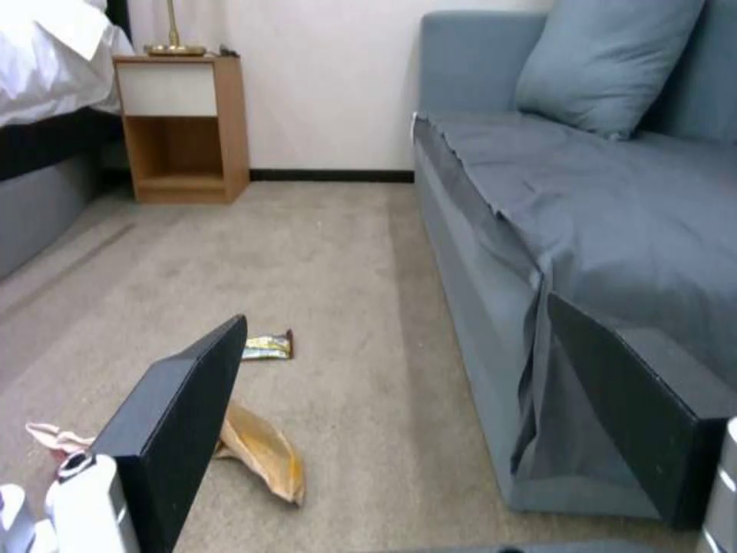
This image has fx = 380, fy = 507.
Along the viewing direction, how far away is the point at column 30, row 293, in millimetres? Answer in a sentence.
The point at column 30, row 293 appears at a camera distance of 997 mm.
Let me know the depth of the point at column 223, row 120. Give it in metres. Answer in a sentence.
The range from the camera to the point at column 223, row 120 is 1.539 m.
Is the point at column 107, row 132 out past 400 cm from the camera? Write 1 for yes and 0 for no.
0
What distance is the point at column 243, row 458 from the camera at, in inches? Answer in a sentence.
From the lens, the point at column 243, row 458 is about 22.2 in away.
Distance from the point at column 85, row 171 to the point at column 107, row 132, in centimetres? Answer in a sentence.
The distance from the point at column 107, row 132 to the point at column 85, row 171 is 14.1 cm.
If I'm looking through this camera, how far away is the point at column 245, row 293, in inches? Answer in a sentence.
The range from the camera to the point at column 245, row 293 is 39.9 in.
